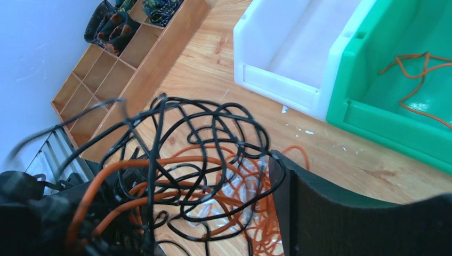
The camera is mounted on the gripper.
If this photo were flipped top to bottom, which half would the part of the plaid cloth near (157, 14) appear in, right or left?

Left

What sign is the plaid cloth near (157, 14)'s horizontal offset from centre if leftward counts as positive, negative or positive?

Positive

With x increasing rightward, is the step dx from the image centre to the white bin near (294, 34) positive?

Yes

